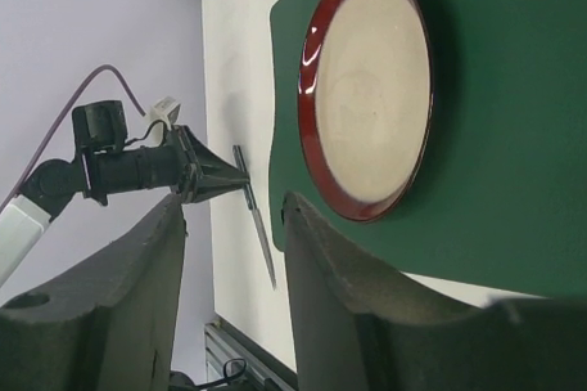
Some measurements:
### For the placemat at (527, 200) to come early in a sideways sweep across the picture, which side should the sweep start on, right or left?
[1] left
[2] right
[2] right

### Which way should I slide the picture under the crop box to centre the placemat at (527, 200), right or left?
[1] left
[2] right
[1] left

